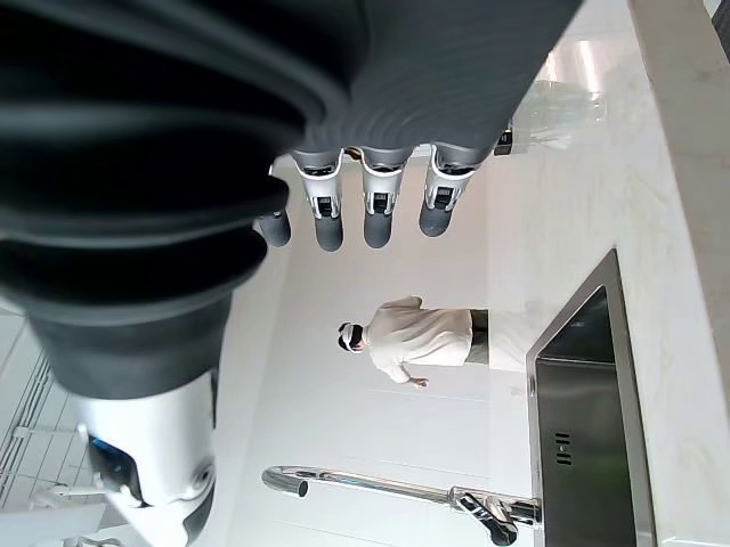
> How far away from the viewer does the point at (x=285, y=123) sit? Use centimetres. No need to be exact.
About 6 cm
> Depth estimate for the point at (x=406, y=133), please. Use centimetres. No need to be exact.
About 8 cm
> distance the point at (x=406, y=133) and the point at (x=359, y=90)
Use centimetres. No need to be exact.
About 2 cm
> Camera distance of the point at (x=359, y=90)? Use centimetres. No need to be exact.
About 7 cm
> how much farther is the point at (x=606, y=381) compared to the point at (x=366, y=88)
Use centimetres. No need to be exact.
About 44 cm
